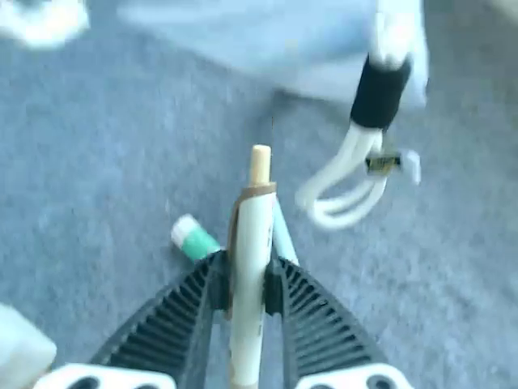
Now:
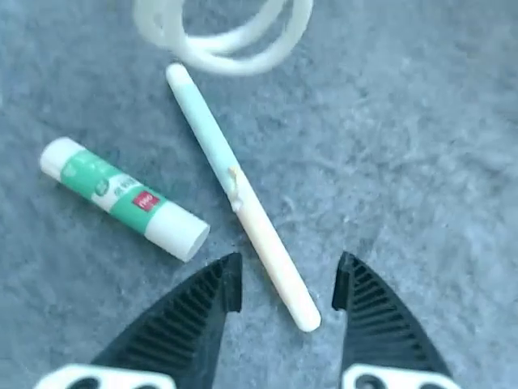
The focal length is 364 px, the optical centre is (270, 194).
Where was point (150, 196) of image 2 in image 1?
hidden
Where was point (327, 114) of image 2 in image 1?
[360, 240]
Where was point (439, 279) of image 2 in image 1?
[424, 369]
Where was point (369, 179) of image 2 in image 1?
[379, 289]
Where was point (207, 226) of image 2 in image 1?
hidden
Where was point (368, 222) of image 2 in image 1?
[378, 318]
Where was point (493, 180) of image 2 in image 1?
[465, 308]
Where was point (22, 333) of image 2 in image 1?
hidden
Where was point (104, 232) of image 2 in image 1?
hidden
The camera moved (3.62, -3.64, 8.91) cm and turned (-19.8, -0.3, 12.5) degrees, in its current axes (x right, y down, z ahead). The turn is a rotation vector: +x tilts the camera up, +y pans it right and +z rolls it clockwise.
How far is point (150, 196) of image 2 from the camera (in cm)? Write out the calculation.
In image 1: hidden, so can't triangulate
Estimated depth ≈ 16.2 cm
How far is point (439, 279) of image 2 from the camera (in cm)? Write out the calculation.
In image 1: (424, 369)
Lens distortion: small
With the camera's turn undone = (424, 369) rotated by (19.8, 0.3, -12.5) degrees = (432, 199)
Shift in y = 199 − 279 = -80 px
Pixels from centre = 199 − 194 = 5 px
Depth = (focal length × move down − pixels from centre × move ahead) / shift = (364 × (-3.64) − 5 × 8.91) / (-80) = (-1324.96 − 44.55) / (-80) = -1369.51 / (-80) = 17.1 cm
